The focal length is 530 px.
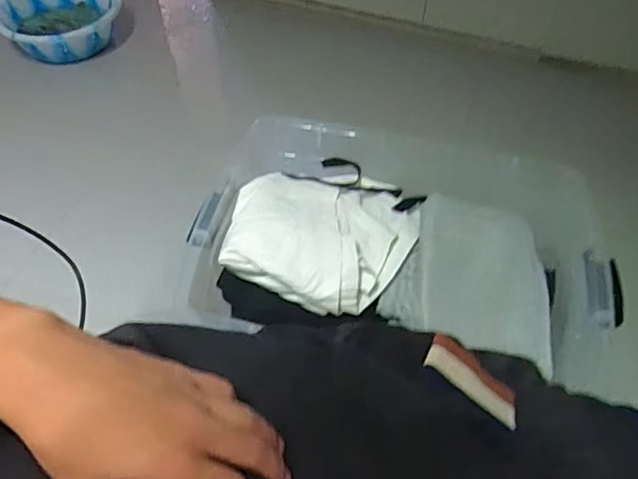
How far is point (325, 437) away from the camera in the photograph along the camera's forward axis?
0.374m

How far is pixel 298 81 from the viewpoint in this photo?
78.39 inches

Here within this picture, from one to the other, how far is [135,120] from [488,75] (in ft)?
4.244

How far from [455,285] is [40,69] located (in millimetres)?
1717

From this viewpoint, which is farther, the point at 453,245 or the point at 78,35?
the point at 78,35

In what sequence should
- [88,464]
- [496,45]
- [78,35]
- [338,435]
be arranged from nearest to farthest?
1. [88,464]
2. [338,435]
3. [78,35]
4. [496,45]

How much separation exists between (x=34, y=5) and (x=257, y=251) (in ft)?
4.019

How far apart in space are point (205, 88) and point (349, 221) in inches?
49.21

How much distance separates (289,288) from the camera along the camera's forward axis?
748mm

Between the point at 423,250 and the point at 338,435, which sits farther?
the point at 423,250

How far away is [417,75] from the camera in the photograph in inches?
74.51

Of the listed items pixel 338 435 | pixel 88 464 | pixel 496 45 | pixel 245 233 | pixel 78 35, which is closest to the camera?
pixel 88 464

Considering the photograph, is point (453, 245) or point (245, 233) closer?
point (245, 233)

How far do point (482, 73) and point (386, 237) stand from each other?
4.042 feet

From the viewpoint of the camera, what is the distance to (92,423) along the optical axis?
26.0cm

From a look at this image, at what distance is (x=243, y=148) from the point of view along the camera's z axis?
94.3 cm

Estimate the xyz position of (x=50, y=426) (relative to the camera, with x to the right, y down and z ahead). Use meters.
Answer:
(-0.131, 0.091, 0.258)

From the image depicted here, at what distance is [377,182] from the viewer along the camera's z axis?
98.5 centimetres

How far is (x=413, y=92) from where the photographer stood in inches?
76.72

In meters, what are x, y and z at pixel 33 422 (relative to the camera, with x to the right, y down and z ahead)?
(-0.139, 0.089, 0.258)

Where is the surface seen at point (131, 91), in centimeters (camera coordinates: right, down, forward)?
(-65.0, -51.5, 183.6)

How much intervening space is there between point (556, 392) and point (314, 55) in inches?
64.98

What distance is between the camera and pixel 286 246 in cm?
76.4
